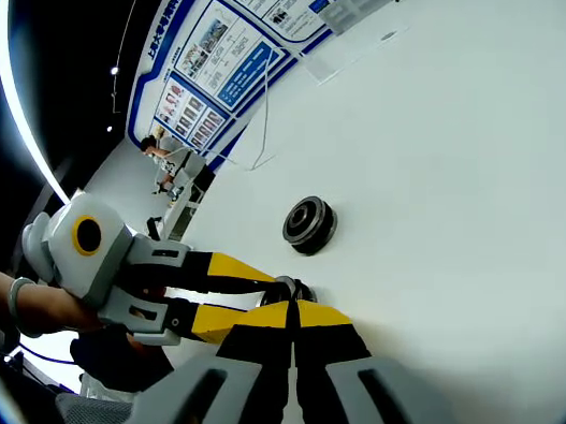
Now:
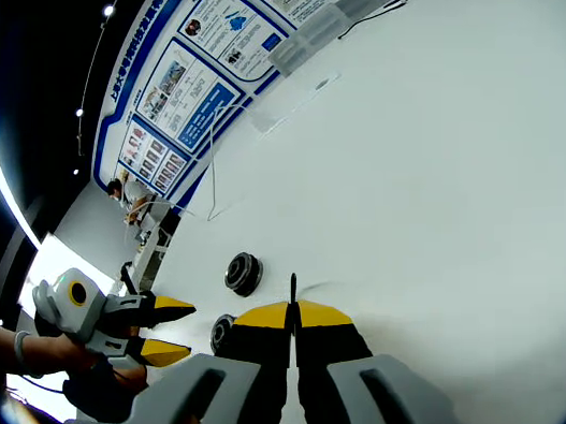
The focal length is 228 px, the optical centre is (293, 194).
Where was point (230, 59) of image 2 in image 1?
[275, 19]
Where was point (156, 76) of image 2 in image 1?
[196, 34]
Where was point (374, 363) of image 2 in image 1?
on the gripper
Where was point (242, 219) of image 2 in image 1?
[300, 164]
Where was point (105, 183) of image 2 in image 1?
[139, 139]
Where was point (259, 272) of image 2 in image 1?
[333, 224]
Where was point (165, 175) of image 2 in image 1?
[202, 132]
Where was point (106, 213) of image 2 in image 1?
[139, 172]
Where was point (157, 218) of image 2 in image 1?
[191, 174]
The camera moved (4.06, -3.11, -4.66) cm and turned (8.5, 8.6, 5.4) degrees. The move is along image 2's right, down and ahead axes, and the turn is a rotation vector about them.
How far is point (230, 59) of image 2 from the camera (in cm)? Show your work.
Match in image 1: (275, 19)
Lens distortion: too large to triangulate
Depth by eye ≈ 186.6 cm
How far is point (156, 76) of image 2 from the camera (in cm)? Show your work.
Match in image 1: (196, 34)
Lens distortion: too large to triangulate
Depth by eye ≈ 195.7 cm
